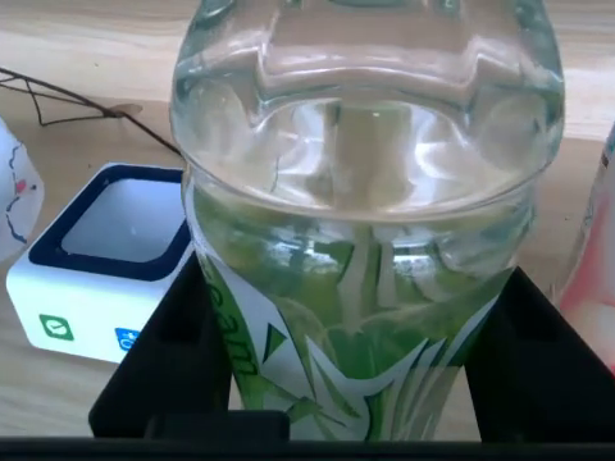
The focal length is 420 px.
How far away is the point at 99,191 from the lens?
259 mm

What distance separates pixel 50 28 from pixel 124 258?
20.40 inches

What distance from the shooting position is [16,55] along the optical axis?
603 millimetres

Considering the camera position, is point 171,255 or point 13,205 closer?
point 171,255

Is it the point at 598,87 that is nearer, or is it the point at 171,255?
the point at 171,255

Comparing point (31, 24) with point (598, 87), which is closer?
point (598, 87)

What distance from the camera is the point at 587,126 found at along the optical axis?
1.515ft

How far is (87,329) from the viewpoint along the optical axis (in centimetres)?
21.9

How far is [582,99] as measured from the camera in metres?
0.45

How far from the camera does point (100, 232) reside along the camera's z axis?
234 millimetres

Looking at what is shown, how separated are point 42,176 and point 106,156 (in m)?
0.07

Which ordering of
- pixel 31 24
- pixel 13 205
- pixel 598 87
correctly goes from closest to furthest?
pixel 13 205 → pixel 598 87 → pixel 31 24

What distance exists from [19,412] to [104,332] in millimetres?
67

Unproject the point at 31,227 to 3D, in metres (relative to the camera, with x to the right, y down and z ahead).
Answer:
(-0.221, -0.002, 0.333)

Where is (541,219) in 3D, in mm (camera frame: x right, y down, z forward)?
(200, -9, 352)

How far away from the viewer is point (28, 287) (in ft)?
0.70

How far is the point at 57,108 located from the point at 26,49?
112 mm

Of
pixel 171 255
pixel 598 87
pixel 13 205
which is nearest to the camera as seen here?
pixel 171 255

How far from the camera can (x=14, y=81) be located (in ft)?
2.03

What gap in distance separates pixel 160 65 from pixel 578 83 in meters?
0.51

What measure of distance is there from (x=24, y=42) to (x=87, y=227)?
518 mm

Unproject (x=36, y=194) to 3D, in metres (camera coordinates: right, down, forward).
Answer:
(-0.218, -0.029, 0.334)

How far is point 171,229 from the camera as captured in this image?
23.1cm
